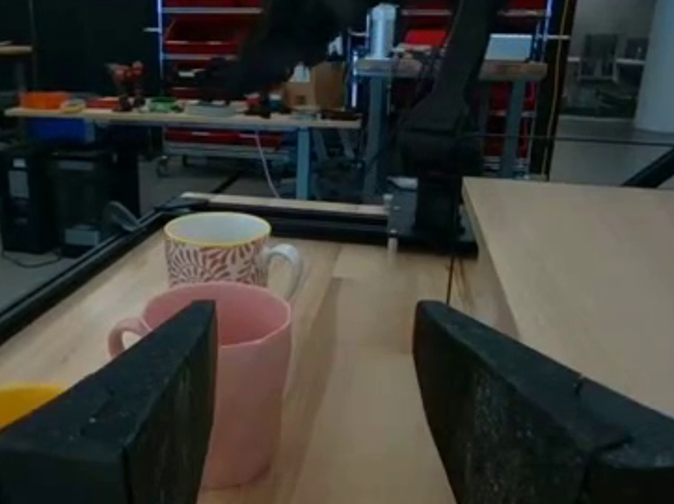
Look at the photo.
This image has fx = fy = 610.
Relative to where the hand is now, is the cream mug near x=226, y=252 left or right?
Left
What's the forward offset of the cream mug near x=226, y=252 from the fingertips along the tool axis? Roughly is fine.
0.32 m
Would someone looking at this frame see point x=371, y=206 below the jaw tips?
No
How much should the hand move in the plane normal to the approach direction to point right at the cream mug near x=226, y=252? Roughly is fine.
0.04 m left, 0.11 m down
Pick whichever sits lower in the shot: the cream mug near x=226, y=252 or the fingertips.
The fingertips
